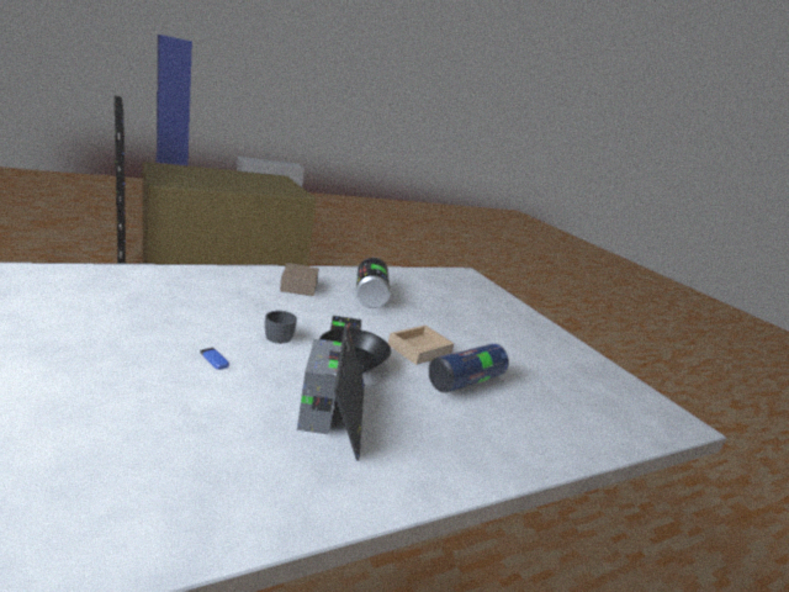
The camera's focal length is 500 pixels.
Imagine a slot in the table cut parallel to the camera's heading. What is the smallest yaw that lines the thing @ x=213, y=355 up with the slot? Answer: 49°.
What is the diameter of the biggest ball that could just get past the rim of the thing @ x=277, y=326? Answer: 0.04 metres.
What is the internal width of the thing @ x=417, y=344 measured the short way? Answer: 0.06 metres.
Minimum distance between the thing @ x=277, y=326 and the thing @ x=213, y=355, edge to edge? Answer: 0.08 metres.
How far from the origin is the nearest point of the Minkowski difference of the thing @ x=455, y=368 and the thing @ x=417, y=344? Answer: 0.04 metres.
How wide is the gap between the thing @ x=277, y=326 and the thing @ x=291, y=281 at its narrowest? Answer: 0.15 metres.
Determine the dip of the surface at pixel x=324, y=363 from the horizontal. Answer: 0°.
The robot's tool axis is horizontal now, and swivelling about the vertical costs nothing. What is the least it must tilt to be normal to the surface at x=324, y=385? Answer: 0°.
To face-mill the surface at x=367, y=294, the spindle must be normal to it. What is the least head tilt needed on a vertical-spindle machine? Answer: 90°.
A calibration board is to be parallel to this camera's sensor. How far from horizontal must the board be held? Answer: 68°.
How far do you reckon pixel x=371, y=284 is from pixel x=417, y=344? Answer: 0.16 metres.
